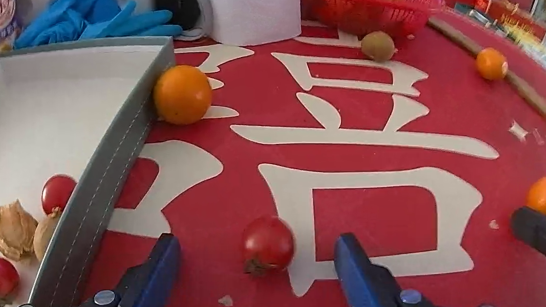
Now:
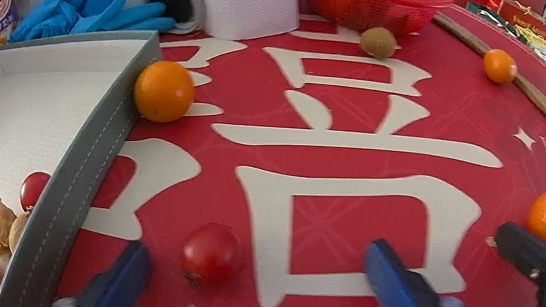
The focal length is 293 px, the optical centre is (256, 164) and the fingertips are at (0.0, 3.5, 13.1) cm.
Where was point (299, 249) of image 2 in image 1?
[323, 238]
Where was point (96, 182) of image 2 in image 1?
[120, 183]
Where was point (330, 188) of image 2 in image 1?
[346, 181]
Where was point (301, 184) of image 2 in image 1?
[319, 179]
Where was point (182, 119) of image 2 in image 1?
[200, 121]
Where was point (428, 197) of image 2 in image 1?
[434, 187]
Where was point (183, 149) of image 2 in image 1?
[204, 150]
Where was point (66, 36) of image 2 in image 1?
[76, 42]
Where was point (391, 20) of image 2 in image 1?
[389, 24]
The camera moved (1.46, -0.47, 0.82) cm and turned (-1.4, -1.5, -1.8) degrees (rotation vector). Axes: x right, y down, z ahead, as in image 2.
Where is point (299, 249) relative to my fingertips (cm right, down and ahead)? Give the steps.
Same point in image 1: (323, 238)
Lens distortion: small
With the camera's turn undone = (323, 238) rotated by (1.4, 1.5, 1.8) degrees = (328, 233)
Parallax in x = 328 − 299 = 29 px
Pixels from centre = 328 − 256 = 72 px
Depth = (focal length × move right − pixels from centre × move ahead) / parallax = (293 × 1.46 − 72 × 0.82) / 29 = (427.78 − 59.04) / 29 = 368.74 / 29 = 12.7 cm
Right of the camera = (x − centre x) × depth / focal length = (299 − 256) × 12.7 / 293 = 1.9 cm
Down from the camera = (y − centre y) × depth / focal length = (249 − 164) × 12.7 / 293 = 3.7 cm
From the fingertips = (right, down, depth) − fingertips = (1.9, 3.7, 12.7) − (0.0, 3.5, 13.1) = (1.9, 0.2, -0.4) cm
Between the fingers? yes
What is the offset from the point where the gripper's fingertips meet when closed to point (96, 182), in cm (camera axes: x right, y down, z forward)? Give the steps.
Same point in image 1: (120, 183)
Lens distortion: too large to triangulate
Estimated depth ≈ 13.2 cm
Right of the camera ≈ -8.1 cm
Down from the camera ≈ 0.9 cm
From the fingertips = (right, down, depth) − fingertips = (-8.1, 0.9, 13.2) − (0.0, 3.5, 13.1) = (-8.1, -2.6, 0.1) cm
Between the fingers? no
